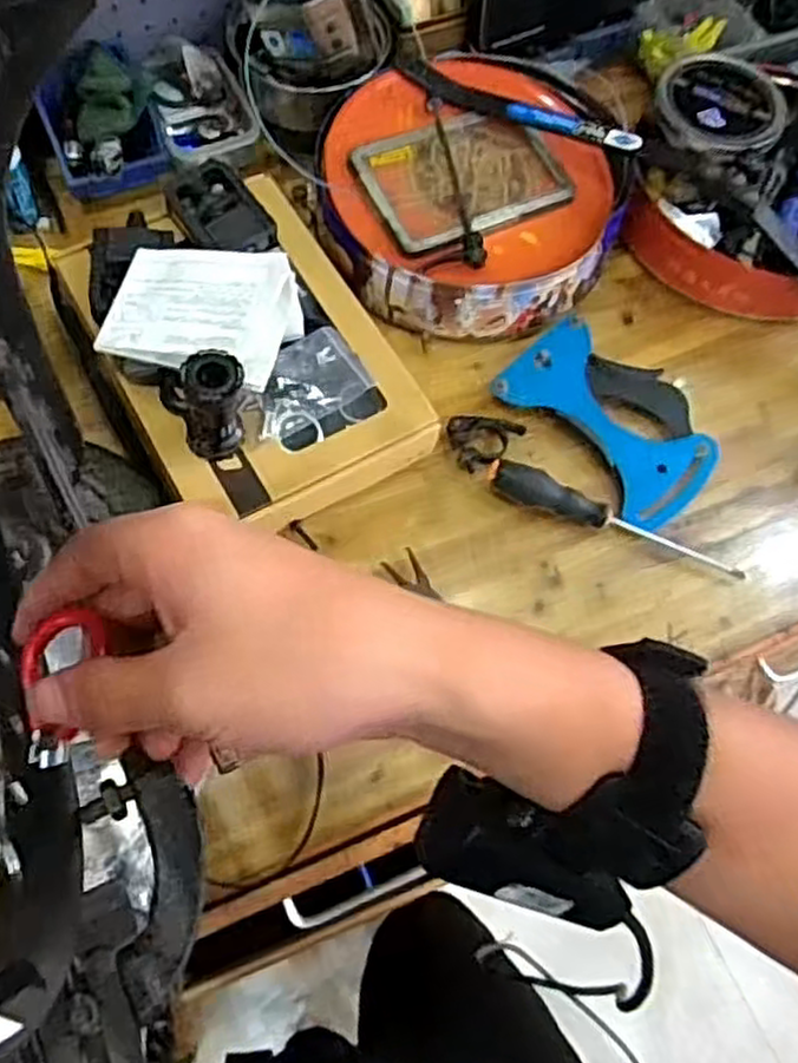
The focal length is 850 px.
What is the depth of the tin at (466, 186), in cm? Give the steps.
Edges: (314, 196), (617, 196)
Actual span across the view: about 29.4 cm
Span in pixels = 617 - 314 = 303 px
Depth = focal length * actual span / span in pixels = 850 * 29.4 / 303 = 82.5 cm
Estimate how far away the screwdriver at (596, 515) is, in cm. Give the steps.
Edges: (491, 486), (742, 571)
Actual span across the view: about 22.6 cm
Span in pixels = sqrt((742 - 491)^2 + (571 - 486)^2) = 265 px
Depth = focal length * actual span / span in pixels = 850 * 22.6 / 265 = 72.5 cm
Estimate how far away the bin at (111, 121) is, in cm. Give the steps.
Edges: (83, 43), (132, 193)
Actual span across the view: about 15.8 cm
Span in pixels = sqrt((132 - 83)^2 + (193 - 43)^2) = 158 px
Depth = focal length * actual span / span in pixels = 850 * 15.8 / 158 = 85.0 cm
